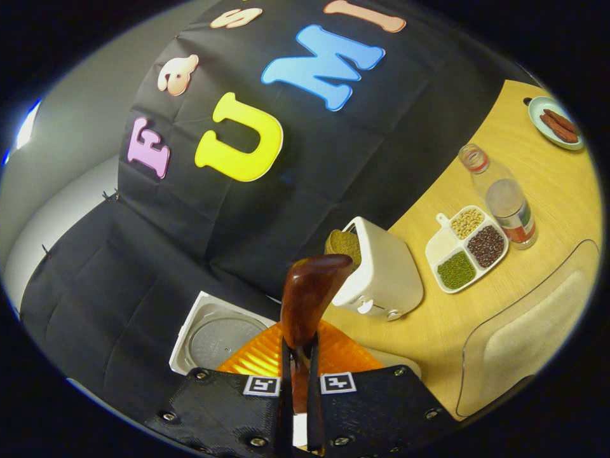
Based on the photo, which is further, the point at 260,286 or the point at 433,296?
the point at 260,286

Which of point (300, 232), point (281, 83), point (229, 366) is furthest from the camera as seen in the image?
point (300, 232)

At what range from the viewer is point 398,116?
0.49 metres

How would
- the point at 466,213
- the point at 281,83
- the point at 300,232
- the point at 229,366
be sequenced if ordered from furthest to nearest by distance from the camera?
the point at 300,232, the point at 281,83, the point at 466,213, the point at 229,366

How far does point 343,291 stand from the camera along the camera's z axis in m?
0.37

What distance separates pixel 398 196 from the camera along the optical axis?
2.100 feet

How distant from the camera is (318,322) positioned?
0.10m

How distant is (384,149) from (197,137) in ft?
2.17

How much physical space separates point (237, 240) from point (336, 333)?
770mm

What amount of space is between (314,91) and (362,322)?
782mm

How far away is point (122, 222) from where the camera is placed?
0.75 meters

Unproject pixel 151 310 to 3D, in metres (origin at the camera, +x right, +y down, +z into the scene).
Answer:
(-0.731, 0.442, 0.701)

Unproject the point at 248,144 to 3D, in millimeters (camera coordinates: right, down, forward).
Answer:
(-188, -328, 624)

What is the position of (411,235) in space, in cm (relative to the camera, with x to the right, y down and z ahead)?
(29.6, 1.8, 51.5)

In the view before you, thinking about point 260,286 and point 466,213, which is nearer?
point 466,213

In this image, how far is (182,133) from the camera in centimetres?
61.5

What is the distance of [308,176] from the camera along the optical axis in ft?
2.16

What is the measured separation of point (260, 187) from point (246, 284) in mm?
536

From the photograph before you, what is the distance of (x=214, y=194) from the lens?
0.73m

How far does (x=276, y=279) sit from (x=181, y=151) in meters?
0.76

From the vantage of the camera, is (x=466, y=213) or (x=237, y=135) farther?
(x=237, y=135)

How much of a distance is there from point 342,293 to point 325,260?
0.32 metres

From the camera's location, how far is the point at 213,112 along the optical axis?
0.57m
